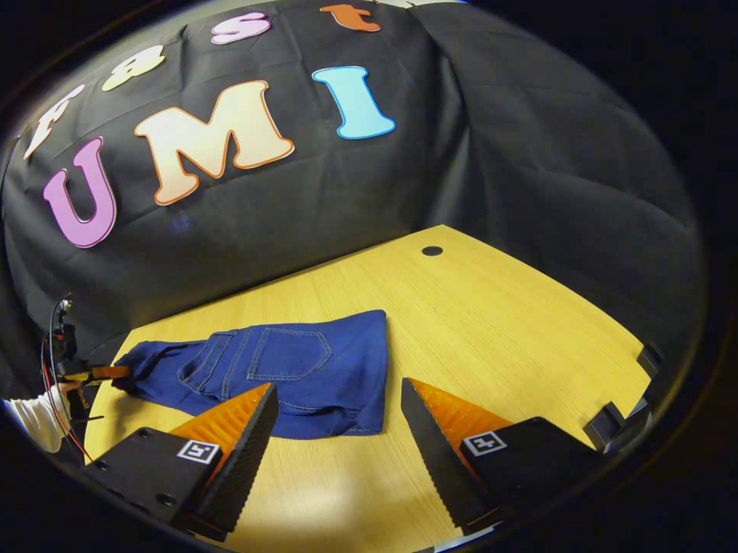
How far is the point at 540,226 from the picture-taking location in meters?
0.763

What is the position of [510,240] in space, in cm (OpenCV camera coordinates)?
(59.9, -17.1, 90.9)

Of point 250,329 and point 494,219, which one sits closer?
point 250,329

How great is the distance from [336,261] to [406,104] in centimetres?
59.7

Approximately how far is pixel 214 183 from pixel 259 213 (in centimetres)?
14.8

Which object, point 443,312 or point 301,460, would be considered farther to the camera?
point 443,312

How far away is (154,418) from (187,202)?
56.6 cm

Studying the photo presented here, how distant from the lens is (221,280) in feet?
1.959

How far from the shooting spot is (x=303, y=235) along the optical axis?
637 mm

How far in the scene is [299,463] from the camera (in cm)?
21.3

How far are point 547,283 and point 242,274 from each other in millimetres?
758

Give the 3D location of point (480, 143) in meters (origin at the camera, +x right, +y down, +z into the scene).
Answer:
(0.437, -0.563, 0.732)

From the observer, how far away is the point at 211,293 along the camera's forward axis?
603 millimetres

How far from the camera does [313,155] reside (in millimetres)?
545

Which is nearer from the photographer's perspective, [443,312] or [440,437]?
[440,437]

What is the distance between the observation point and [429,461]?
8.6 cm

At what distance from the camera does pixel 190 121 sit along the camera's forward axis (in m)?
0.362

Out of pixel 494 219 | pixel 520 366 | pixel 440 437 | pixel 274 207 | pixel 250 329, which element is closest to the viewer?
pixel 440 437

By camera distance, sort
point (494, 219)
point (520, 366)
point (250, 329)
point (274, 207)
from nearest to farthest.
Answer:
point (520, 366) < point (250, 329) < point (274, 207) < point (494, 219)

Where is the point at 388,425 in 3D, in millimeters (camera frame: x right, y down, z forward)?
(32, 212, 259)

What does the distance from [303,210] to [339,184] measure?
0.410 feet

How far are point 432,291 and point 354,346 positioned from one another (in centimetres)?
22.2

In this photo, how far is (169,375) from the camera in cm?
32.9
